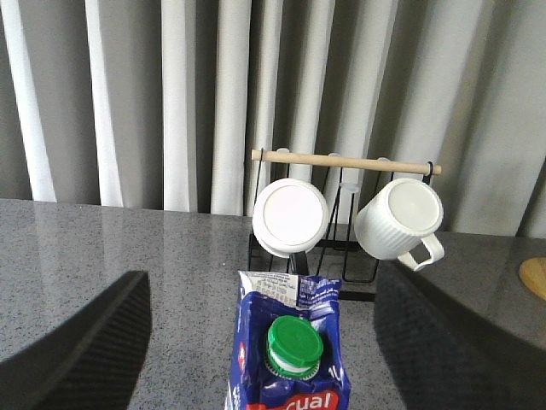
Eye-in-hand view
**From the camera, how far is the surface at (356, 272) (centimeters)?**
Roughly 61.1 centimeters.

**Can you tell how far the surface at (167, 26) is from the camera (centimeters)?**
Estimated at 60.6 centimeters.

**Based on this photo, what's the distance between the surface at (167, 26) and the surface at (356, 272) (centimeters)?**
~44.7 centimeters

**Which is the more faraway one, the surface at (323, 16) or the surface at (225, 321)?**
It would be the surface at (323, 16).

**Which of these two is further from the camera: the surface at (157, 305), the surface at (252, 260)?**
Farther: the surface at (252, 260)

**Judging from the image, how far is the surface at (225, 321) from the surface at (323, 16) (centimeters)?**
~42.8 centimeters

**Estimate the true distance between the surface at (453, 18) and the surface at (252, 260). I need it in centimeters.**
Looks like 44.9 centimeters.

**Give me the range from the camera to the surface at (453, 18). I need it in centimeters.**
The camera is 59.5 centimeters from the surface at (453, 18).

